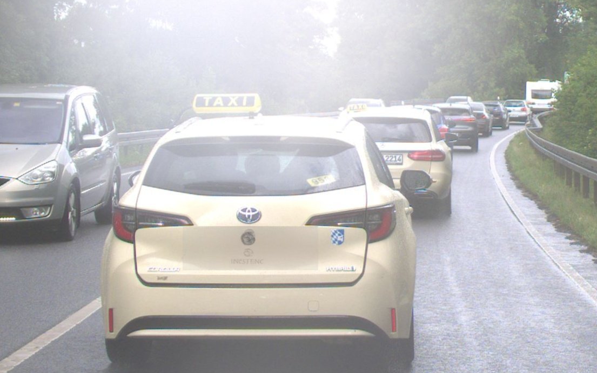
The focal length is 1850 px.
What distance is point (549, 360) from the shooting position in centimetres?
1103

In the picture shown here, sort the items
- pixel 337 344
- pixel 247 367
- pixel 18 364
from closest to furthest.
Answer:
pixel 337 344 → pixel 247 367 → pixel 18 364

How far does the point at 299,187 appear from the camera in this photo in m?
9.91

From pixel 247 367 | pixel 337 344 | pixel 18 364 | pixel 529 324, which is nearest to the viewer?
pixel 337 344

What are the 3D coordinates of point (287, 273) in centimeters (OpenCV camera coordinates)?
(-6, 44, 957)

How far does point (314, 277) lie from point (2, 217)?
441 inches

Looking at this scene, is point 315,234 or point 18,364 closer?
point 315,234

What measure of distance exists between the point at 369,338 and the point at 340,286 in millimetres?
450

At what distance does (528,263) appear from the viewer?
58.4 ft

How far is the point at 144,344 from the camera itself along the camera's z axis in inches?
377

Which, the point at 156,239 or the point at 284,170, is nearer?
the point at 156,239

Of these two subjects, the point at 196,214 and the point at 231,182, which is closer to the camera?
the point at 196,214

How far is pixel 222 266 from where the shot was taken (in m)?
9.58

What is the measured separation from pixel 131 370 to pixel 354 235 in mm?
1482

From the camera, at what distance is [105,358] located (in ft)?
33.2

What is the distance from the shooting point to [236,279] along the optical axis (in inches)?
375

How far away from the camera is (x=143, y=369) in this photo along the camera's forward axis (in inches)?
395

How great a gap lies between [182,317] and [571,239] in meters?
11.9

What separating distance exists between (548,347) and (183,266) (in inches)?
116

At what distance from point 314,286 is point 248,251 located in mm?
384

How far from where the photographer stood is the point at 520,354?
37.4ft

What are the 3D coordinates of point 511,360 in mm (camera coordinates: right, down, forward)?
(1261, 1021, 10929)

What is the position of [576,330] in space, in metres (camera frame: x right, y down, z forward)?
(1.87, 0.96, 12.43)
